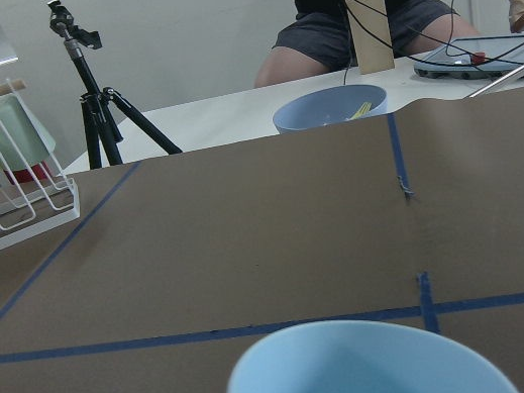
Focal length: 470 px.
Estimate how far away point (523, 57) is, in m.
0.977
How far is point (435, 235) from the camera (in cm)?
42.0
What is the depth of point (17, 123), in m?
0.588
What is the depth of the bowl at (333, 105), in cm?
80.8
